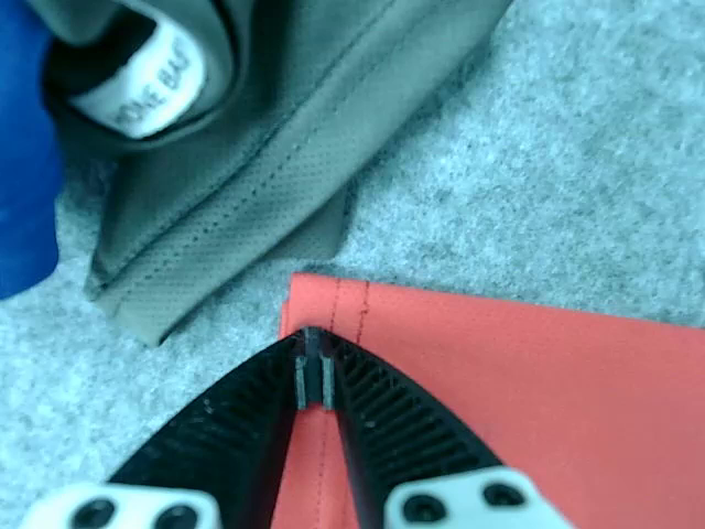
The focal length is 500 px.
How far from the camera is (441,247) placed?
12.2 cm

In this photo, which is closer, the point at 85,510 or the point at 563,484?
the point at 85,510

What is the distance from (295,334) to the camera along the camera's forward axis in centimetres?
11.9

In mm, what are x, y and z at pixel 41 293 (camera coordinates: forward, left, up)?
(120, 71, -9)

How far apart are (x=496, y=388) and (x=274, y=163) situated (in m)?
0.077

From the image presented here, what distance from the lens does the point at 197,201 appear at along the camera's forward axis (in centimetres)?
10.2

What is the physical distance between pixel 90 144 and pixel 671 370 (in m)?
0.140

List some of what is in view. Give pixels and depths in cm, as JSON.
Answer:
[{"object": "red shirt", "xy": [519, 396], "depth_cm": 12.5}]

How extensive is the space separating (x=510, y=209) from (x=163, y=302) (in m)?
0.082

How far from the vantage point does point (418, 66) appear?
0.311 feet

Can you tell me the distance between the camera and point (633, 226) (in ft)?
0.405

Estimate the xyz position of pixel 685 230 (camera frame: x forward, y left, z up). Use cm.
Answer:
(12.4, -8.6, 0.7)

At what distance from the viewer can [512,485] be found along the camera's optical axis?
0.076 metres

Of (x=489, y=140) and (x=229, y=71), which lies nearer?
(x=229, y=71)

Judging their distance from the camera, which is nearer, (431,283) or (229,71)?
(229,71)

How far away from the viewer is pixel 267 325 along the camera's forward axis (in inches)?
4.86

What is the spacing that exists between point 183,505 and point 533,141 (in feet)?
0.341

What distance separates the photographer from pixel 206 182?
102 mm
